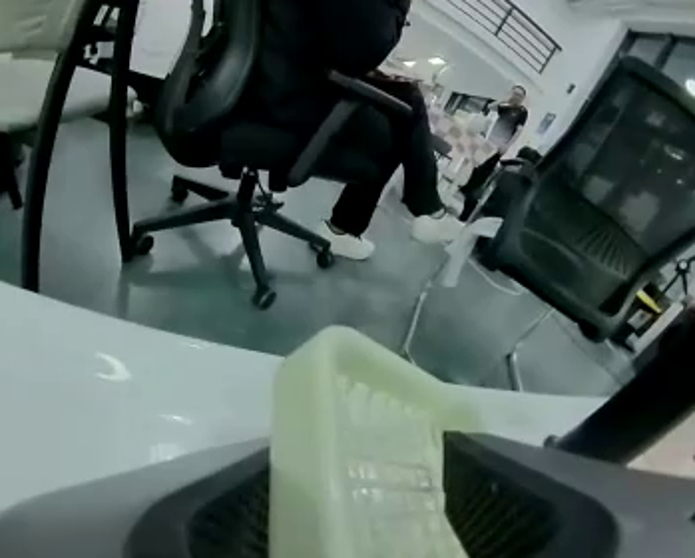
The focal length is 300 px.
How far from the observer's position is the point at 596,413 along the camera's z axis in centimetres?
13.8

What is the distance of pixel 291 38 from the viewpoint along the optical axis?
486mm

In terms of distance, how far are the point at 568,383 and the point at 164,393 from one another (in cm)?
176.8

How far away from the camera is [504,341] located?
4.165 feet

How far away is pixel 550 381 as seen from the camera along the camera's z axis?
47.53 inches

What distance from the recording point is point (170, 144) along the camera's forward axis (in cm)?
62.0

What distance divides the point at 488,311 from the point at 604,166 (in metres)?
1.010

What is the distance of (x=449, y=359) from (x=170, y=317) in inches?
34.24

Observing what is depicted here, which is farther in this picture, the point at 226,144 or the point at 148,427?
the point at 226,144

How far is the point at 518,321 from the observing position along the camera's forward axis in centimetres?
149.8

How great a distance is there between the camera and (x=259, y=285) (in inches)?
31.91

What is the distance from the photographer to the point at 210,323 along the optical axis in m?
0.731

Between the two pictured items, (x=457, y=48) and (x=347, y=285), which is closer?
(x=347, y=285)

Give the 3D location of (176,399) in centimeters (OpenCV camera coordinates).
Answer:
(-6.6, 4.5, 10.3)

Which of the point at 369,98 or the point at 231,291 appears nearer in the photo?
the point at 369,98

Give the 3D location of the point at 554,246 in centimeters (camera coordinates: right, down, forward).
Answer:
(53.6, -9.0, 67.5)

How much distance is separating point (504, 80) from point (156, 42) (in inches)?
219.31
